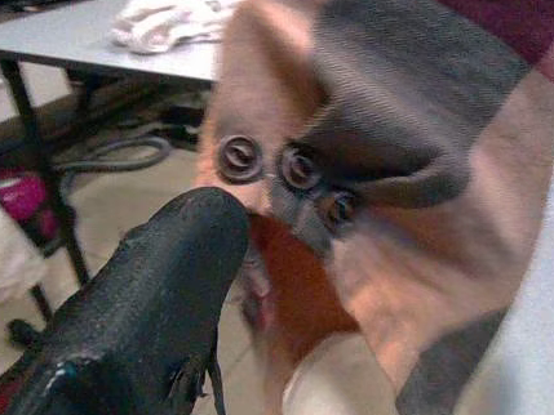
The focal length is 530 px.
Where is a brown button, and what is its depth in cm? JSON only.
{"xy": [239, 154], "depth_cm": 11.8}
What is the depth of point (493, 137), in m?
0.121
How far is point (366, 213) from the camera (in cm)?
12.2
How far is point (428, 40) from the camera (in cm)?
11.1
